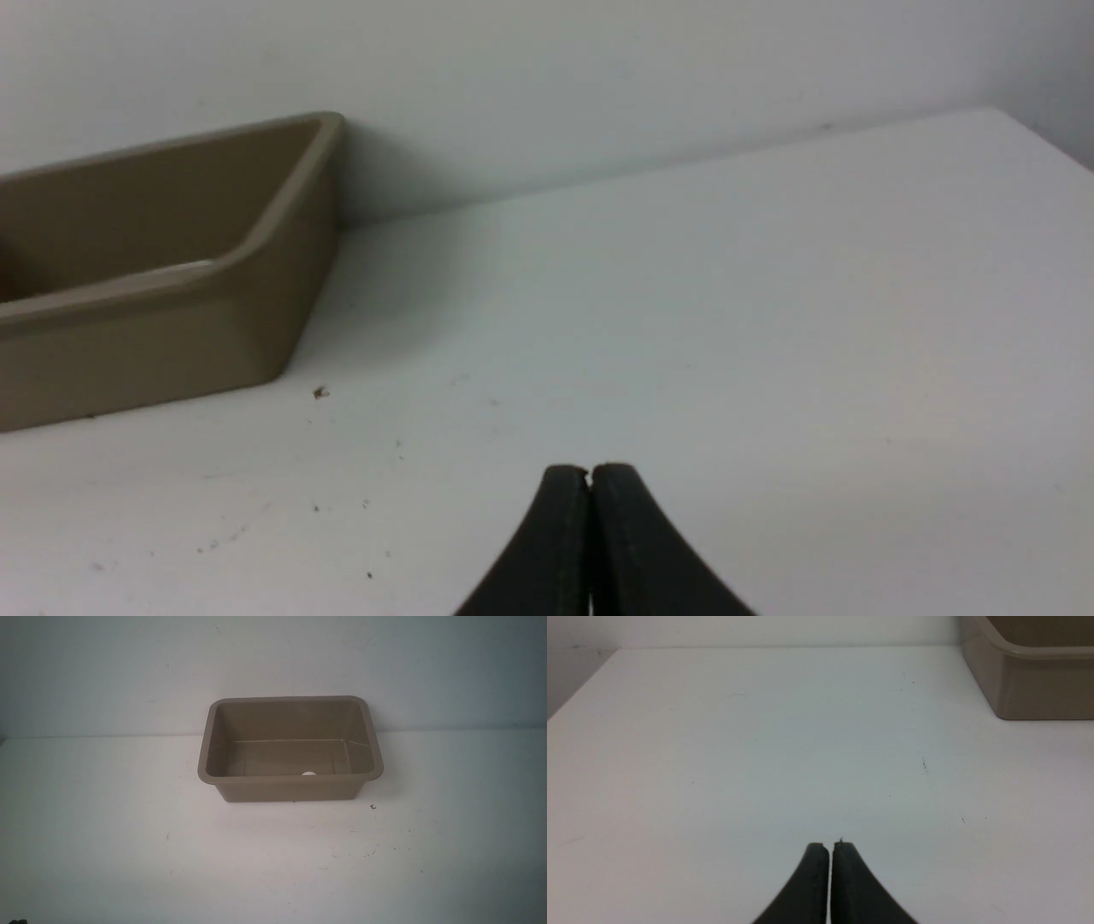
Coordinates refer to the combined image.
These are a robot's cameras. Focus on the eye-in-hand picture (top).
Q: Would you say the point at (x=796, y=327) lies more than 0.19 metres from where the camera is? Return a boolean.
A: true
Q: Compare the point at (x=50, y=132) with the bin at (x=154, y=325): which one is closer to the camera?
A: The bin at (x=154, y=325), it seems.
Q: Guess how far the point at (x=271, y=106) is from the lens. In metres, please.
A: Estimated at 0.542 metres.
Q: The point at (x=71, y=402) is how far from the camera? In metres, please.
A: Roughly 0.430 metres.
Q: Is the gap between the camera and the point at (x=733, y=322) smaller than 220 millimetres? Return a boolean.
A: false
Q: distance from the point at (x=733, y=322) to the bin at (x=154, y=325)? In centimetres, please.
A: I get 29.3 centimetres.
